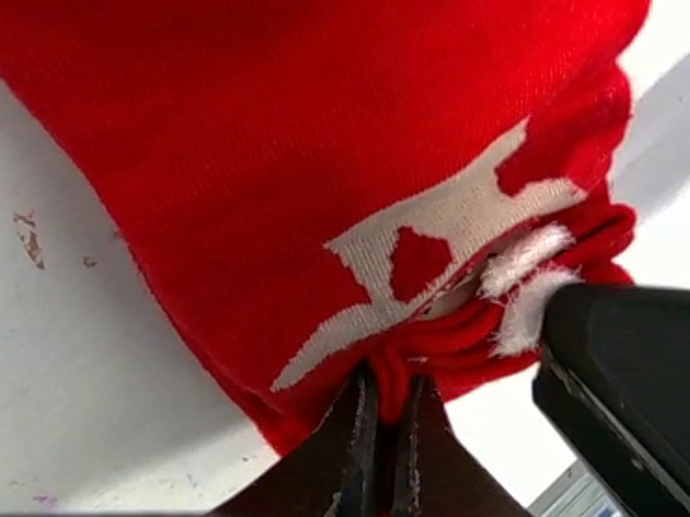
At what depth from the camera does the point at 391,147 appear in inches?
3.81

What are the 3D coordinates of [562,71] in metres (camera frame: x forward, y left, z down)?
(0.101, -0.030, -0.026)

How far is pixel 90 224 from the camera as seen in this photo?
0.323 ft

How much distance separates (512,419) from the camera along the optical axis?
212 millimetres

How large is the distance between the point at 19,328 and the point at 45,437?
22 mm

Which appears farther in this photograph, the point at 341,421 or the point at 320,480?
the point at 341,421

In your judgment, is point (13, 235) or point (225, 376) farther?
point (225, 376)

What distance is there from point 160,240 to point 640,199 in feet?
0.427

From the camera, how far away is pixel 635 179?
17.2cm

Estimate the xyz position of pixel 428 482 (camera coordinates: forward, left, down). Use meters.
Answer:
(0.087, -0.010, 0.027)

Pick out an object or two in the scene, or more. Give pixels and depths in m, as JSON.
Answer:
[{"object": "red sock", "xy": [302, 95], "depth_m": 0.091}]

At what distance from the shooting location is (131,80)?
85 millimetres

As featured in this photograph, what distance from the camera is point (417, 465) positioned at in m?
0.093

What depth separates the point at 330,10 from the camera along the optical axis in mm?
87

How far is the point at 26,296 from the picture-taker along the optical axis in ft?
0.326

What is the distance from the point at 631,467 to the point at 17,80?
0.124m

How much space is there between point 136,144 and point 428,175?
3.8 centimetres

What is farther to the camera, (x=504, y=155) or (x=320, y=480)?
(x=504, y=155)
